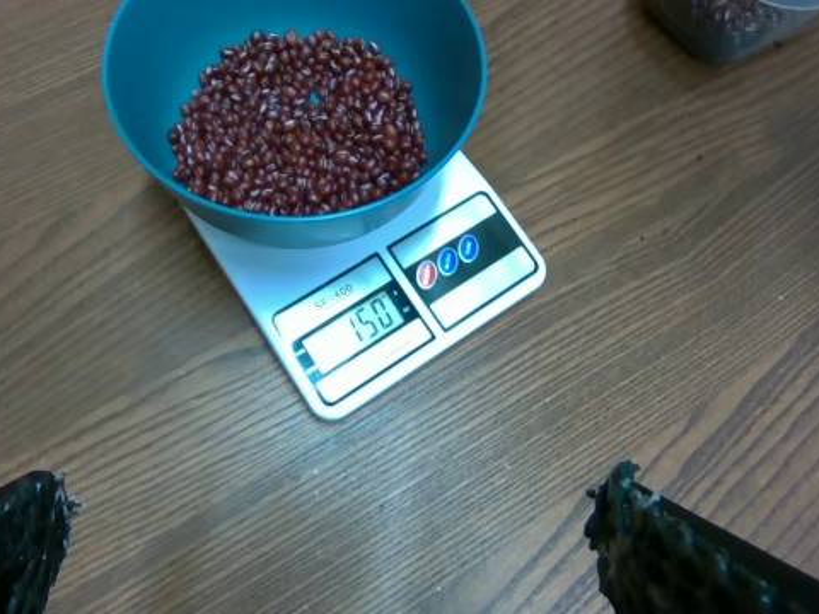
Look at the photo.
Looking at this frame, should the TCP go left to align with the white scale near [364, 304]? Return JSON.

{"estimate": false}

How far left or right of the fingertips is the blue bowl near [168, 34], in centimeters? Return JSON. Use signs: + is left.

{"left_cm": 8.4}

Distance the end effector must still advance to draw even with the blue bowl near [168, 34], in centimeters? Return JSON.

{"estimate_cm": 23.2}

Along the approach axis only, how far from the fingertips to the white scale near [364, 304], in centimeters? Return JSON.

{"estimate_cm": 19.2}

